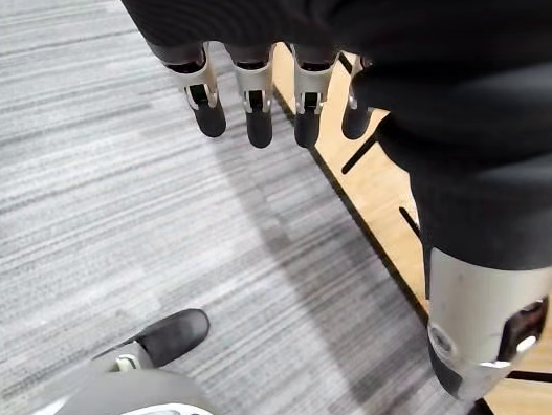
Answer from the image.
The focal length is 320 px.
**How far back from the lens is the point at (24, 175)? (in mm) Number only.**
606

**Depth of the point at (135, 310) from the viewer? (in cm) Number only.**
56.1

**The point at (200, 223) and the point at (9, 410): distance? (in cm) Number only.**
40.2

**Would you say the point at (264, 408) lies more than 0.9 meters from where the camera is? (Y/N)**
N.

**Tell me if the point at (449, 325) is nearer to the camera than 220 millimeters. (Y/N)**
Y.

